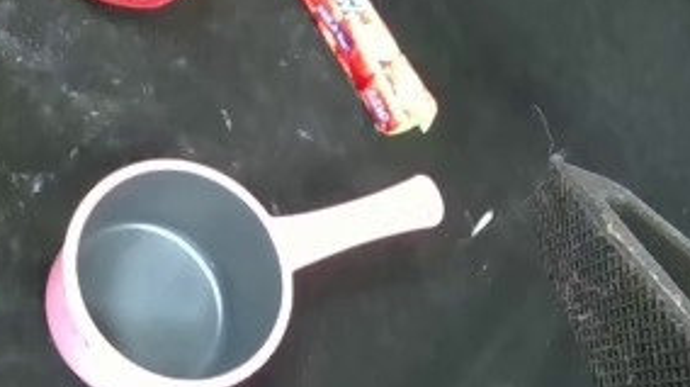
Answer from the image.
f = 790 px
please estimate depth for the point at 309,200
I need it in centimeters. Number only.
38.5
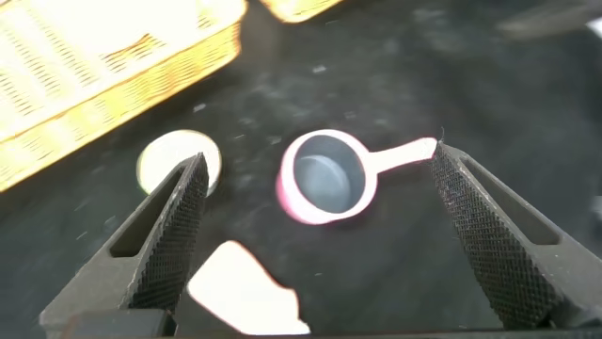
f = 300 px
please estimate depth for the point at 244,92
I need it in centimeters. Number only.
35.5
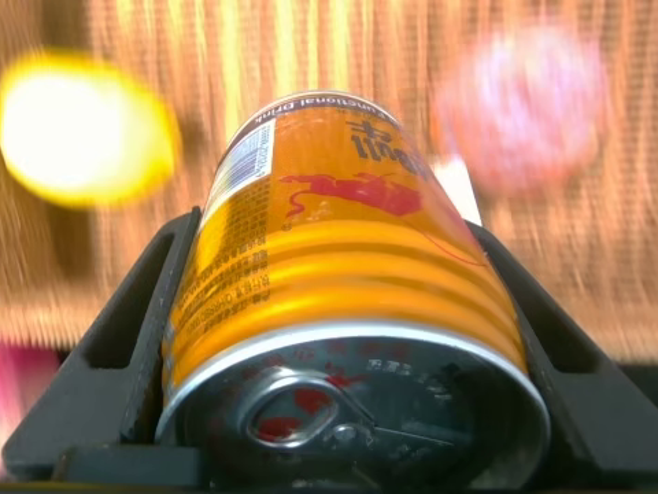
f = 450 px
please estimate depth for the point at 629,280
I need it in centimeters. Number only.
24.9
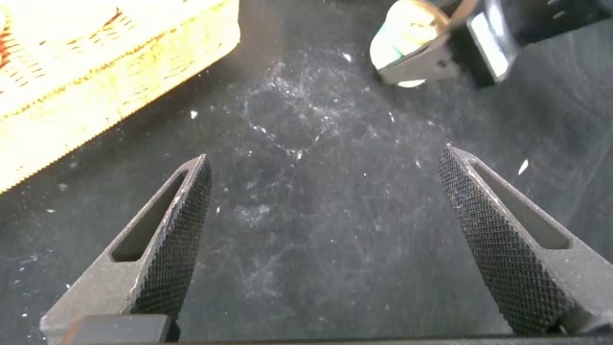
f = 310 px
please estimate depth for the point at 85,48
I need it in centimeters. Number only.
23.6
